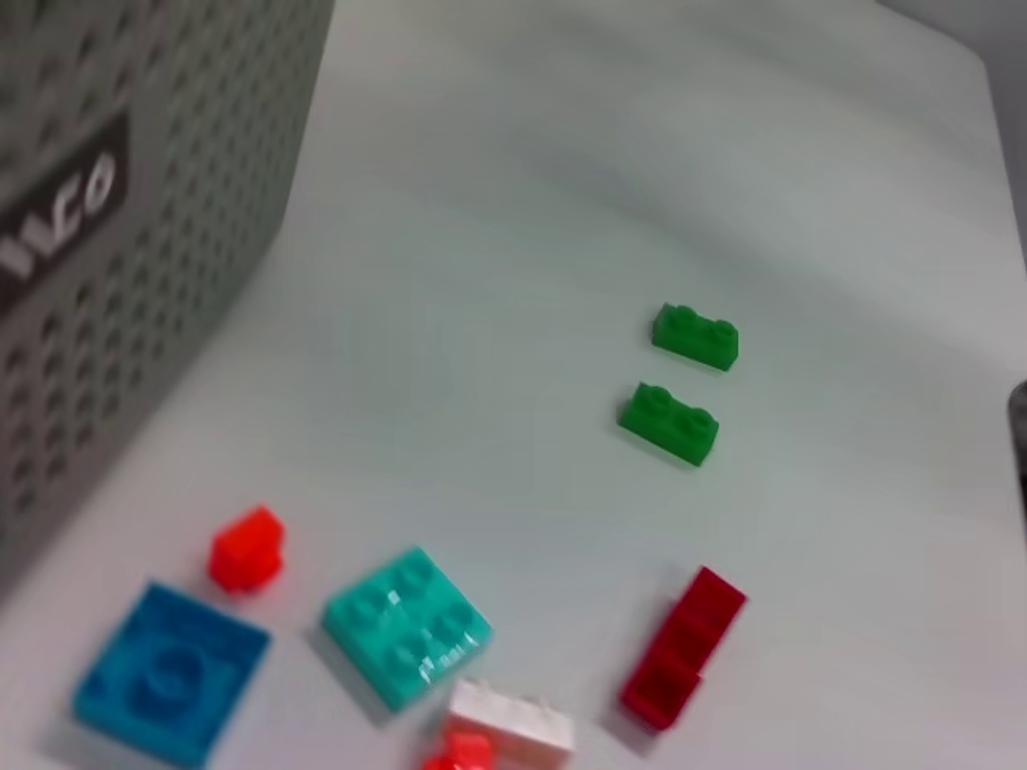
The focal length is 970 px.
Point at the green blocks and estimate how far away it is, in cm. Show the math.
Position in the image: (695, 334)
Edges: (653, 320), (739, 352)
Apparent size = sqrt((739 - 653)**2 + (352 - 320)**2) = 92 px
Physical size ~ 3.4 cm
Depth = focal length * physical size / apparent size = 970 * 3.4 / 92 = 35.8 cm
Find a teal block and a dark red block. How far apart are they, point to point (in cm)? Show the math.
Teal block: pixel (405, 624), depth ~ 24.6 cm
Dark red block: pixel (686, 648), depth ~ 26.8 cm
Offset across the image ~ 7.5 cm
Depth offset = 26.8 - 24.6 = 2.2 cm
Distance = sqrt(offset across the image**2 + depth offset**2) = sqrt(7.5**2 + 2.2**2) = 7.8 cm
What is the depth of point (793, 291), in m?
0.43
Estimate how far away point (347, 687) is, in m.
0.24
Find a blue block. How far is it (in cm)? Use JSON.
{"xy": [172, 668], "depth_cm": 22.3}
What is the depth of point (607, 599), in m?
0.28
